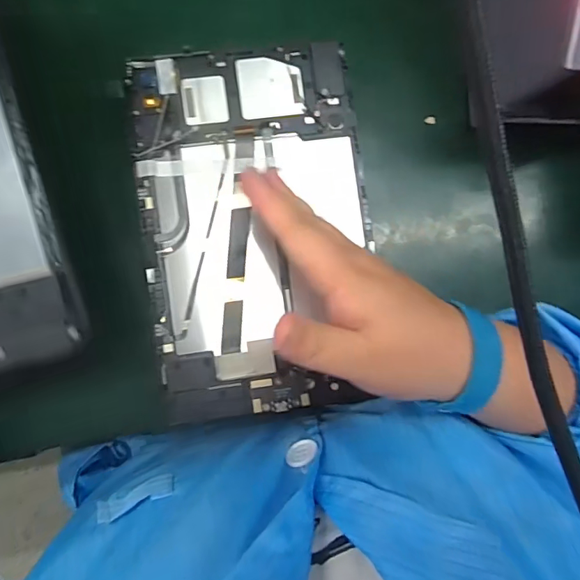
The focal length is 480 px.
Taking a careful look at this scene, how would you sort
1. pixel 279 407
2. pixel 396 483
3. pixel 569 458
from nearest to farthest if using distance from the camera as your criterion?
1. pixel 569 458
2. pixel 396 483
3. pixel 279 407

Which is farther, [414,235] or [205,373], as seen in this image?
[414,235]

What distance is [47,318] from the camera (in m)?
0.246

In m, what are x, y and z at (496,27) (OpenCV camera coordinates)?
(0.144, -0.183, 0.335)

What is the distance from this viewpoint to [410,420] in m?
0.275

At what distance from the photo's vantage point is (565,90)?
313 millimetres

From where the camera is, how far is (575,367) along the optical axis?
0.266m

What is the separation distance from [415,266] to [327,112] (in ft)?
0.433

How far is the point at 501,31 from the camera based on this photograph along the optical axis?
329 mm

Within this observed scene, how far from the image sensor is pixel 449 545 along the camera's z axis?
0.201 metres

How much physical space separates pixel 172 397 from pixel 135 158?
154 millimetres

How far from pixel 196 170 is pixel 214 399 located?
0.149 m

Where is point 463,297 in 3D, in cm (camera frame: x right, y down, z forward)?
(13.3, 0.6, 36.8)

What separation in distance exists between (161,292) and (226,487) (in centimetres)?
12.6

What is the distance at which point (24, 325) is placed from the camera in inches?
9.57

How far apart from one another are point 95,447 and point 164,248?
0.858 feet

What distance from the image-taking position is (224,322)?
1.015 feet

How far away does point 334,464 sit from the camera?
0.255m

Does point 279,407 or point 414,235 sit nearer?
point 279,407

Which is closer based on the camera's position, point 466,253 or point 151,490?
point 151,490

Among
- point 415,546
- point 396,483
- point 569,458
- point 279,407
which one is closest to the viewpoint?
point 569,458

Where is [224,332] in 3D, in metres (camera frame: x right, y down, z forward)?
(-0.042, 0.028, 0.309)
